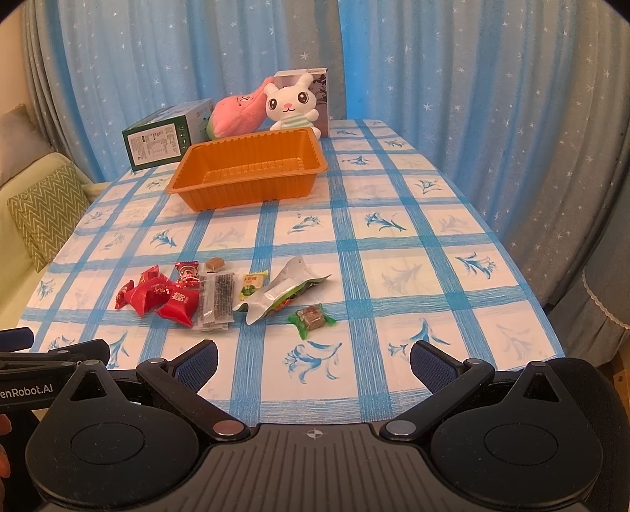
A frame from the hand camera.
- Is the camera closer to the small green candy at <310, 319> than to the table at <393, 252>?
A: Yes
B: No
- A
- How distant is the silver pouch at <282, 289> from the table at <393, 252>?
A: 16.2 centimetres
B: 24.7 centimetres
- A
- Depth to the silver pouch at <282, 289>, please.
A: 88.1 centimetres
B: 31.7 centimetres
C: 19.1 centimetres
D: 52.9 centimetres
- B
